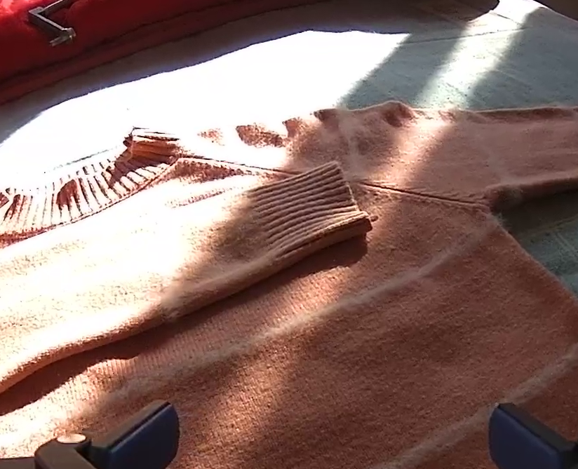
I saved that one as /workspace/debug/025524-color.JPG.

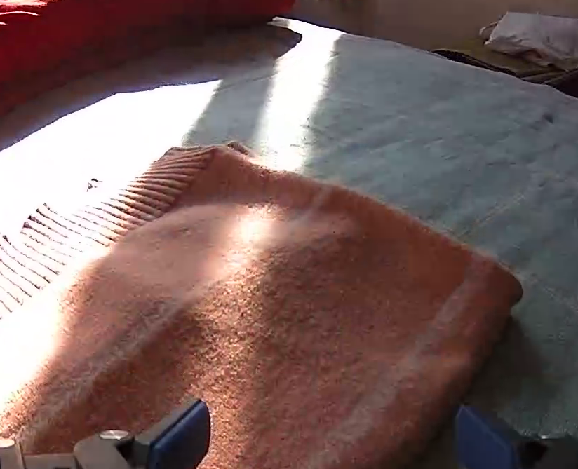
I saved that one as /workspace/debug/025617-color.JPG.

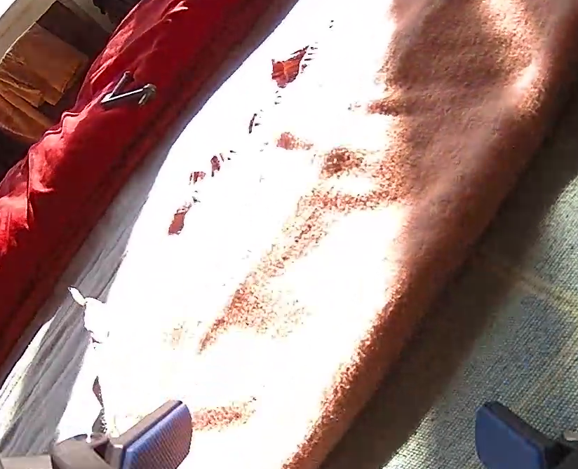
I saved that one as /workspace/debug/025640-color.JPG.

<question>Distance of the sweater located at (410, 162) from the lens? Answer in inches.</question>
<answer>9.5</answer>
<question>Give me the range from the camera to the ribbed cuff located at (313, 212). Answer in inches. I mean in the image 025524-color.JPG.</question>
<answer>12.6</answer>
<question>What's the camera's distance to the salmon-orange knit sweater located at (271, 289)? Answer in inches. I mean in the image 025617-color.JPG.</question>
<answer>8.9</answer>
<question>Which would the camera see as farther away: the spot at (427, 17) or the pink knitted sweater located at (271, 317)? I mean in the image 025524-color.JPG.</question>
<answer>spot at (427, 17)</answer>
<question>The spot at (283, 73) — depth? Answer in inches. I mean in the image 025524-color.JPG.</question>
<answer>20.8</answer>
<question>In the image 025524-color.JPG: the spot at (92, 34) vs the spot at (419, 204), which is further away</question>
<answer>spot at (92, 34)</answer>
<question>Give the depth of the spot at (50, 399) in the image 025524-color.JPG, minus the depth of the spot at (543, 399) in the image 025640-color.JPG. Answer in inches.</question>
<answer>4.1</answer>
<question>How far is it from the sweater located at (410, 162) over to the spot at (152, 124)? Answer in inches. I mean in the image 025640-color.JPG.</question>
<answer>22.0</answer>
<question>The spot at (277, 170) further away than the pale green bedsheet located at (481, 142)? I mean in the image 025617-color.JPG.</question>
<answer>No.</answer>
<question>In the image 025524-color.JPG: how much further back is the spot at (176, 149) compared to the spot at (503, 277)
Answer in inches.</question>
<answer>5.6</answer>
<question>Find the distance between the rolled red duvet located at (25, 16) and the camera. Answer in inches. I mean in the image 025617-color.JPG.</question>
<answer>22.2</answer>
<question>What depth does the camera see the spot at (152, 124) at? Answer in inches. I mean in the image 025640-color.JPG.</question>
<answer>28.5</answer>
